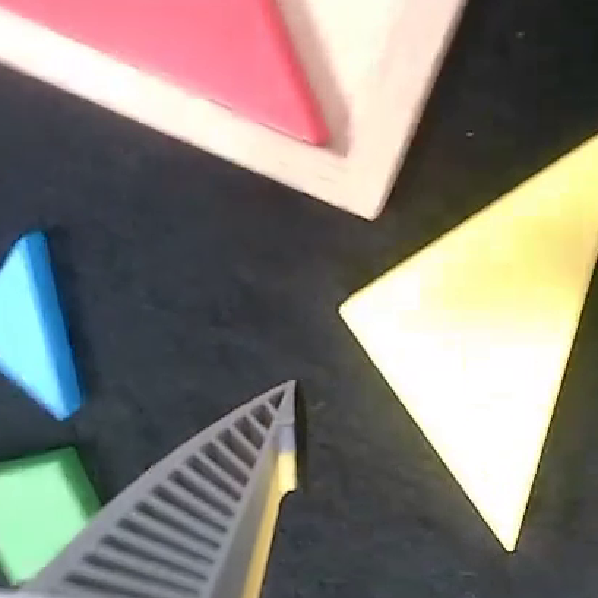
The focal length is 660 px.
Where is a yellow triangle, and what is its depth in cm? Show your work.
Position in the image: (502, 323)
Edge pixels: (378, 277), (575, 334)
Apparent size = sqrt((575 - 378)**2 + (334 - 277)**2) = 205 px
True size ~ 4.5 cm
Distance = focal length * true size / apparent size = 660 * 4.5 / 205 = 14.5 cm
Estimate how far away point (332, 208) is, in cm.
15.4
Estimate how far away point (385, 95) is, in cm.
14.0
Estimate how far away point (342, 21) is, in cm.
13.9
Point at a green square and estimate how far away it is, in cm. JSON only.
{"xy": [27, 509], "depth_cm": 20.5}
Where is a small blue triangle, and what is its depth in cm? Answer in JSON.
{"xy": [27, 323], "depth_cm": 18.2}
